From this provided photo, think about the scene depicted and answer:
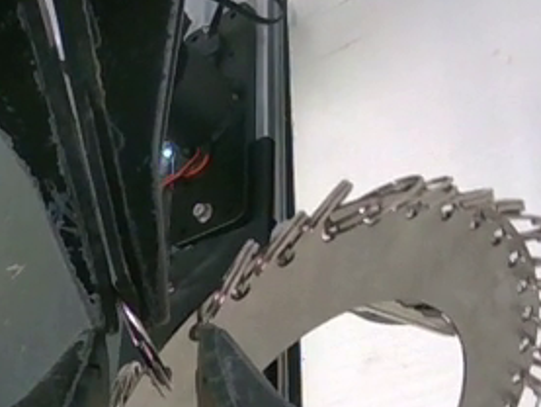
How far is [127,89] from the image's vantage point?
0.418 ft

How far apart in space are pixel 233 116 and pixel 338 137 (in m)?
0.099

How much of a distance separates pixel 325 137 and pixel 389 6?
9.6cm

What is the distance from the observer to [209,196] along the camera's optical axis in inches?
22.97

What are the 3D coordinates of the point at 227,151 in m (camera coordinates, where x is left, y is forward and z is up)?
(0.032, 0.594, 0.036)

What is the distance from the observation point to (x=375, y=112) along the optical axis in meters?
0.529

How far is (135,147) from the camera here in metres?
0.133

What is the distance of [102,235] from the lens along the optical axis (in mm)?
141

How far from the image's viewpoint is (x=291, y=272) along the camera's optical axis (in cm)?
18.0

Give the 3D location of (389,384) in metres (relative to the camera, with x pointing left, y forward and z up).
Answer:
(-0.059, 0.435, -0.092)

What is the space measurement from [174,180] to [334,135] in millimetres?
133

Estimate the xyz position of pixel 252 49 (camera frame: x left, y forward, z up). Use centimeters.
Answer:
(1.5, 62.5, 11.1)

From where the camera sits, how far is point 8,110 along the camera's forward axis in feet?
0.407

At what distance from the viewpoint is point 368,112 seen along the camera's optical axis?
1.752 ft

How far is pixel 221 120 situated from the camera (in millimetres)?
605

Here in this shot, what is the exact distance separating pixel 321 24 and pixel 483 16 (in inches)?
5.02

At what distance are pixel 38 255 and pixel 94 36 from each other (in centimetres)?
61.6
